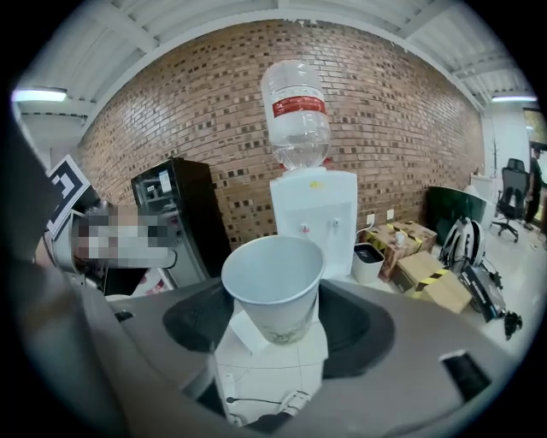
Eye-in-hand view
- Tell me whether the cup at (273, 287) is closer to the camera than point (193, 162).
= yes
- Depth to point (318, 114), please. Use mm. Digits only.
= 349
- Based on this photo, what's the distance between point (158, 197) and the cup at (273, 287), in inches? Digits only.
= 30.0
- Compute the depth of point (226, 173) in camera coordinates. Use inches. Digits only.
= 34.9
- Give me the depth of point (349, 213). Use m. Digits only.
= 0.410
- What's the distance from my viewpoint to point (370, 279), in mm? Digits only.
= 771
